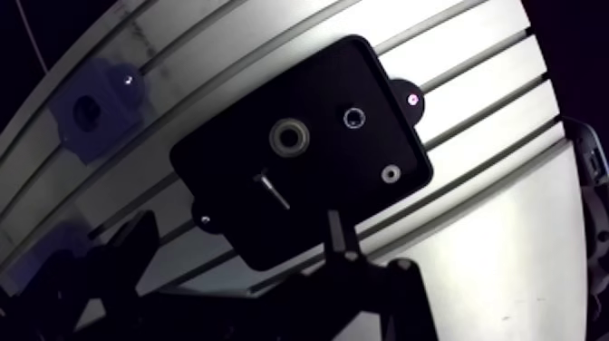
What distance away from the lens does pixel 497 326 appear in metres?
0.382

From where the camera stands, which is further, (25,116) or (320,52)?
(25,116)

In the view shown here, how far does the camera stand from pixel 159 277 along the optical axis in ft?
1.200

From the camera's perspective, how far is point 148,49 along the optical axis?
27.7cm

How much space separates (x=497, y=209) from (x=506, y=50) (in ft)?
0.536

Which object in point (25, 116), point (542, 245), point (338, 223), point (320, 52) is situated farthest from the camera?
point (542, 245)

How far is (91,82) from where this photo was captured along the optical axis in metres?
0.263

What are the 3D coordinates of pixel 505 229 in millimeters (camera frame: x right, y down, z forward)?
(223, 55, 330)

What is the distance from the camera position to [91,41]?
0.272 m

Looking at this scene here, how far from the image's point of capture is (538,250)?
339mm

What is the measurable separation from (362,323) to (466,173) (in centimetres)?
20.4

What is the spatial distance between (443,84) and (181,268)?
12.90 inches

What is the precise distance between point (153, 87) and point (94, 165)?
110 mm

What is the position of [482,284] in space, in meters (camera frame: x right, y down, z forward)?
(0.214, 0.123, 0.356)

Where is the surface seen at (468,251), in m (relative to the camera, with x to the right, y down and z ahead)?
(0.182, 0.078, 0.340)

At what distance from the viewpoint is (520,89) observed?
29.1 centimetres

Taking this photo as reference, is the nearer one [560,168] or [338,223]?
[338,223]

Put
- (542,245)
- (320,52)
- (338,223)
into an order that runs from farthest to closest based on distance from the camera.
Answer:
(542,245) → (320,52) → (338,223)

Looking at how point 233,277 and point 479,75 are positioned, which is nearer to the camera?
point 479,75

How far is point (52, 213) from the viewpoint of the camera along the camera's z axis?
0.342 meters

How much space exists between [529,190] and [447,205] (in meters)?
0.099

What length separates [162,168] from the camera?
319 millimetres

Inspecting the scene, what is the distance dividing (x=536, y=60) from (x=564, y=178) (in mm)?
135
